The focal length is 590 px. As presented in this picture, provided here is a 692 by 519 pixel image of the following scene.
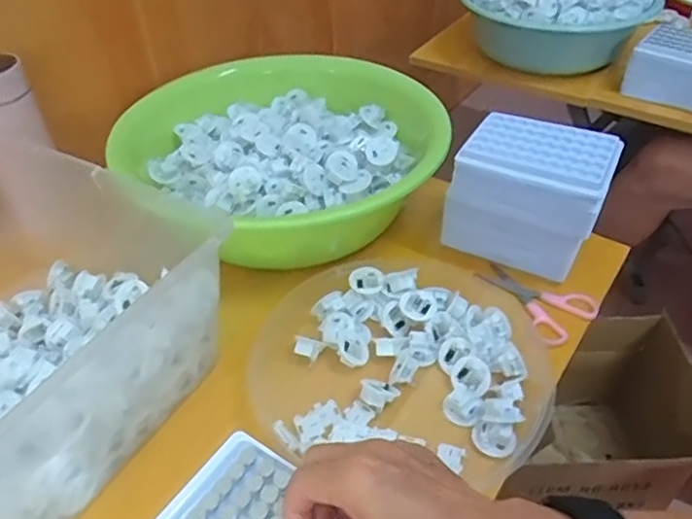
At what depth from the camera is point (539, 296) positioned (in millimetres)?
560

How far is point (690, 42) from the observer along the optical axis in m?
0.802

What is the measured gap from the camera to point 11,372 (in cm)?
46.8

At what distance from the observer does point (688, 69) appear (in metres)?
0.788

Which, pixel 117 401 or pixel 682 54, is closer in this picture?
pixel 117 401

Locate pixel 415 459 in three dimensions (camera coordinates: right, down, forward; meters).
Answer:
(0.036, 0.104, 0.306)

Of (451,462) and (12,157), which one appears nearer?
(451,462)

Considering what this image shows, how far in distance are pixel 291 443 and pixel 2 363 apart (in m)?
0.247

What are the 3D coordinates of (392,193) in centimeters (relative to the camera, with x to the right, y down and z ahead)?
(4.2, -5.9, 53.3)

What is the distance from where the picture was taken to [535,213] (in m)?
0.523

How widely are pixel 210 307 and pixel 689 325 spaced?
1.015 m

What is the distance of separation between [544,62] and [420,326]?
0.594 metres

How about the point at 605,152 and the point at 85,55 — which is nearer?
the point at 605,152

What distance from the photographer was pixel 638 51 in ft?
2.548

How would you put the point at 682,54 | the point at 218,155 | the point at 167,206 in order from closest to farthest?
the point at 167,206 < the point at 218,155 < the point at 682,54

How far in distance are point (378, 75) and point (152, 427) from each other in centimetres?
45.0

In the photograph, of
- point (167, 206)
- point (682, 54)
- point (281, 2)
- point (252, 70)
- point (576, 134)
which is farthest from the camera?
point (281, 2)

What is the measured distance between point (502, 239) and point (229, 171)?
0.281 meters

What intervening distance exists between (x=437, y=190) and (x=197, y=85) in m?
0.304

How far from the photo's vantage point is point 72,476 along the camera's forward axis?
1.289ft

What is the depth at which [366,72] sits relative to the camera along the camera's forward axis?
0.685m

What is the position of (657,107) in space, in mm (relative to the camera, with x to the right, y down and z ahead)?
(429, -209, 813)

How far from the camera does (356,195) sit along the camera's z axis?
1.900 feet
